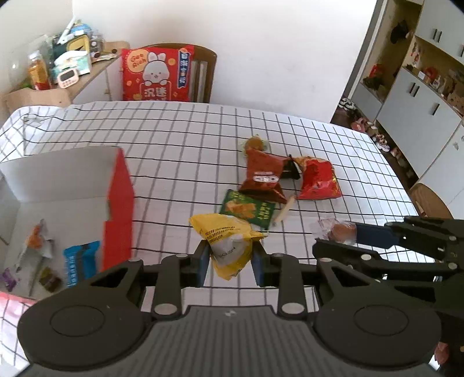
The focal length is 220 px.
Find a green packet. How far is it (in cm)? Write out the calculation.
Position in the image: (246, 210)
Opposite edges: (223, 199), (272, 218)
Apparent size = √((272 - 223)² + (218 - 199)²) = 53 px
Physical size ≈ 8.5 cm
Depth = focal length · physical size / apparent size = 220 · 8.5 / 53 = 35.3 cm
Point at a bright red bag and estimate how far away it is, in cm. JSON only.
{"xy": [317, 181], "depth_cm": 35.8}
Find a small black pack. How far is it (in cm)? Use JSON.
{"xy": [290, 171], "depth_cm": 40.3}
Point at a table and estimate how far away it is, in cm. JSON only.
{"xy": [180, 136], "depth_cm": 45.6}
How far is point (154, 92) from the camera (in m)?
0.905
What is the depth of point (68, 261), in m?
0.221
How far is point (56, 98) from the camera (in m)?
0.462
